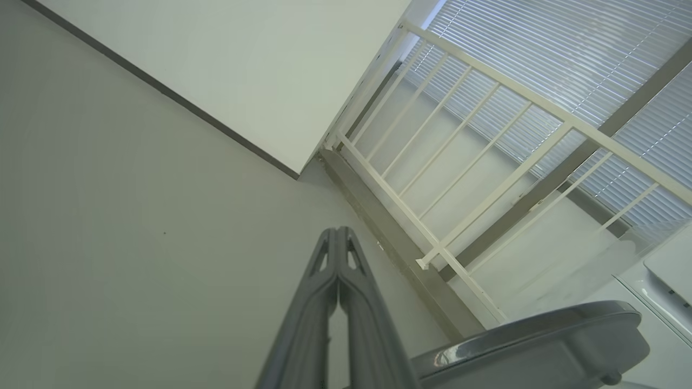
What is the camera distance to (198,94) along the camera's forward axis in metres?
1.111
